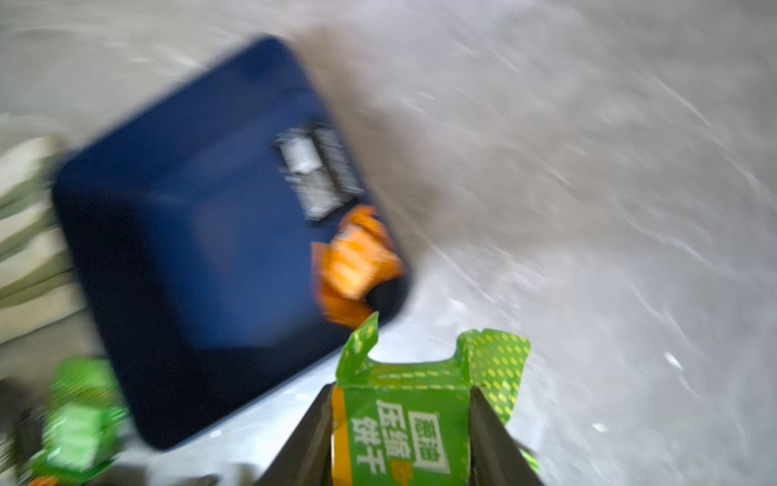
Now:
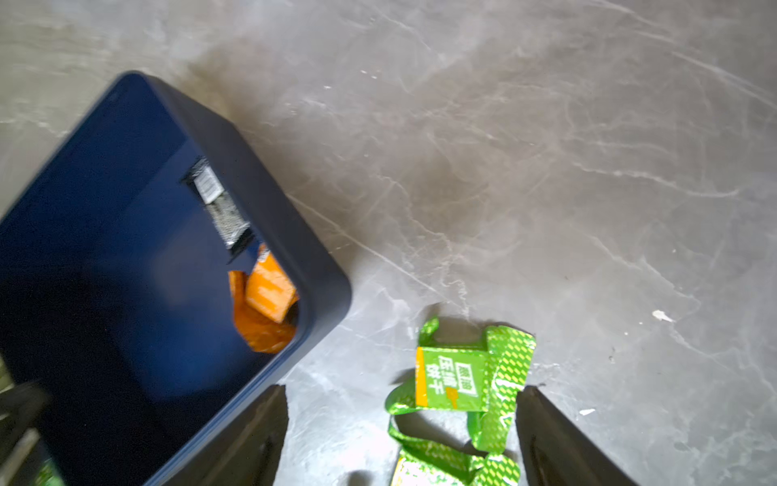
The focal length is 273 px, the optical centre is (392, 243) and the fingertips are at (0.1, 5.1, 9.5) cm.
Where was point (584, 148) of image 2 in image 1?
[640, 211]
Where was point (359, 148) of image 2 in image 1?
[447, 158]
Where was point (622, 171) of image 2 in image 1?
[665, 237]
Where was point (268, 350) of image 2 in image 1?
[343, 322]
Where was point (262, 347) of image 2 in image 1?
[336, 318]
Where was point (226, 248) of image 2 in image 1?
[304, 218]
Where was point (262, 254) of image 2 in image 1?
[341, 232]
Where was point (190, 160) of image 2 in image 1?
[281, 127]
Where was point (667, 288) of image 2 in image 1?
[682, 341]
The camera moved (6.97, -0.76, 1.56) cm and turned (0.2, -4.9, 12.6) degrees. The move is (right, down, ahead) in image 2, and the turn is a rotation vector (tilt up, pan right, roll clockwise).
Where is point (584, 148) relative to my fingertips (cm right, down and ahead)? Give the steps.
In image 1: (640, 211)
Lens distortion: small
With the camera's turn undone = (640, 211) rotated by (-0.2, 4.9, -12.6) degrees = (671, 149)
Parallax in x = 671 - 584 = 87 px
Pixels from centre = 671 - 392 = 279 px
Depth = (focal length · move right - pixels from centre · move ahead) / parallax = (273 · 6.97 - 279 · 1.56) / 87 = (1902.81 - 435.24) / 87 = 1467.57 / 87 = 16.9 cm
Right of the camera ≈ 11.9 cm
Down from the camera ≈ -5.5 cm
Offset = (right, down, depth) - fingertips = (11.9, -5.5, 16.9) - (0.1, 5.1, 9.5) = (11.8, -10.6, 7.4) cm
Between the fingers? no
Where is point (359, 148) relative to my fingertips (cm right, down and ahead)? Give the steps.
In image 1: (447, 158)
Lens distortion: small
With the camera's turn undone = (447, 158) rotated by (-0.2, 4.9, -12.6) degrees = (451, 145)
Parallax in x = 451 - 359 = 92 px
Pixels from centre = 451 - 392 = 59 px
Depth = (focal length · move right - pixels from centre · move ahead) / parallax = (273 · 6.97 - 59 · 1.56) / 92 = (1902.81 - 92.04) / 92 = 1810.77 / 92 = 19.7 cm
Right of the camera ≈ -2.4 cm
Down from the camera ≈ -6.4 cm
Offset = (right, down, depth) - fingertips = (-2.4, -6.4, 19.7) - (0.1, 5.1, 9.5) = (-2.5, -11.5, 10.2) cm
Between the fingers? no
